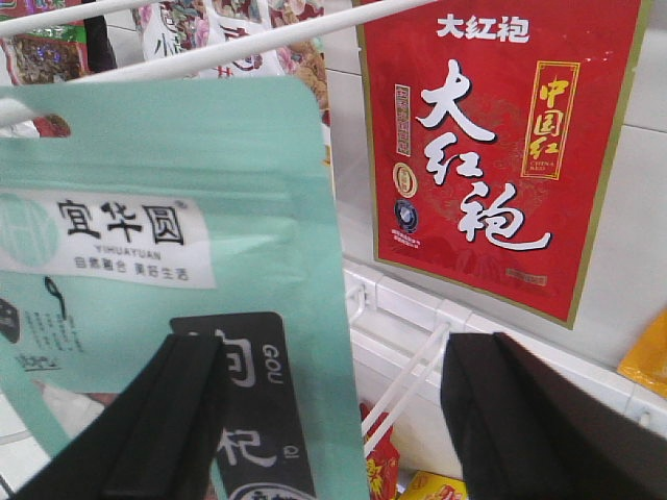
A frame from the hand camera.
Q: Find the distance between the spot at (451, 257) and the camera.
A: 36.3 cm
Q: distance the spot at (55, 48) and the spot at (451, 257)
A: 41.0 cm
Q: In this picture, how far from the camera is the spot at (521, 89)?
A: 26.9 cm
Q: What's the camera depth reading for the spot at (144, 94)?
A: 10.0 cm
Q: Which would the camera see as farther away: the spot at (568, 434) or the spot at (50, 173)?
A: The spot at (50, 173)
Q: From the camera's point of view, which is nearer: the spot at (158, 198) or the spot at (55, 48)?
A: The spot at (158, 198)
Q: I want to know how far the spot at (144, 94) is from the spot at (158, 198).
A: 2.4 cm
